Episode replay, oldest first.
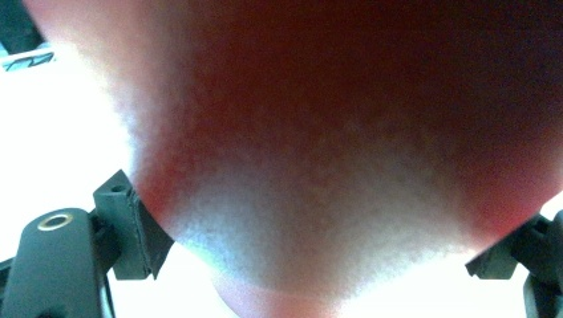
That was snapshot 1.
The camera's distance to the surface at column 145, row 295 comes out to 152 millimetres.
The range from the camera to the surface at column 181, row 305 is 151 millimetres.
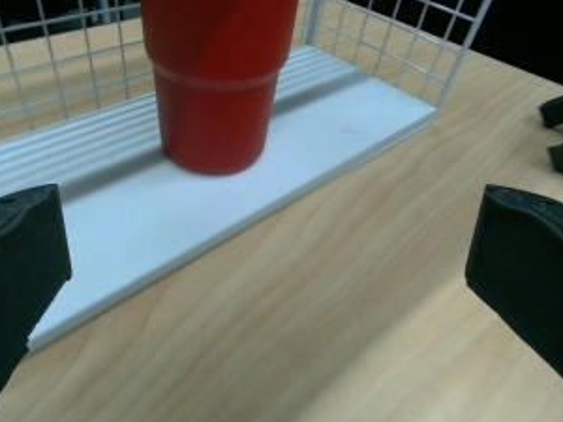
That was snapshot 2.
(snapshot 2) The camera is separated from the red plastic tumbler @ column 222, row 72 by 217 millimetres.
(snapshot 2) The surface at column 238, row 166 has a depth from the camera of 278 millimetres.
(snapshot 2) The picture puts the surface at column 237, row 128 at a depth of 251 millimetres.
